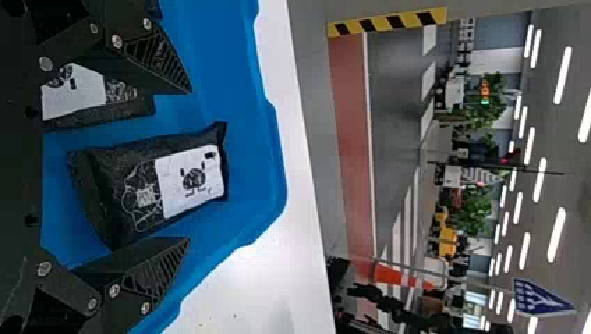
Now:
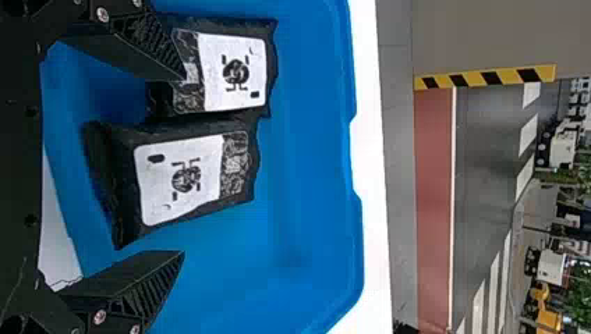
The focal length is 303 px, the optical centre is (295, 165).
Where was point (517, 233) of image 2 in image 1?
[423, 168]
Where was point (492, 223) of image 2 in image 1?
[403, 162]
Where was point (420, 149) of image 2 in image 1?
[338, 97]
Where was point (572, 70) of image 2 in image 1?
[460, 15]
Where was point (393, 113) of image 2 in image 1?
[310, 61]
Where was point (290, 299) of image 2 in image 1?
[216, 217]
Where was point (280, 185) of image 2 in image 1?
[190, 101]
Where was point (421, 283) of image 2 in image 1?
[349, 221]
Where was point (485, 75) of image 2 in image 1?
[390, 19]
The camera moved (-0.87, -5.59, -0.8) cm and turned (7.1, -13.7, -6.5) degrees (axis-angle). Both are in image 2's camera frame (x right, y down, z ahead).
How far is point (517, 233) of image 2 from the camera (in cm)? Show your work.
Match in image 1: (423, 168)
Lens distortion: small
Without the rotation = (423, 168) rotated by (-7.1, 13.7, 6.5) degrees = (519, 231)
Parallax in x = 519 - 517 = 2 px, too small to triangulate
Depth by eye ≈ 603.2 cm
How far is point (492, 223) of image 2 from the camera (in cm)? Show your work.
Match in image 1: (403, 162)
Lens distortion: small
Without the rotation = (403, 162) rotated by (-7.1, 13.7, 6.5) degrees = (493, 220)
Parallax in y = 220 - 223 = -3 px, too small to triangulate
Depth by eye ≈ 459.3 cm
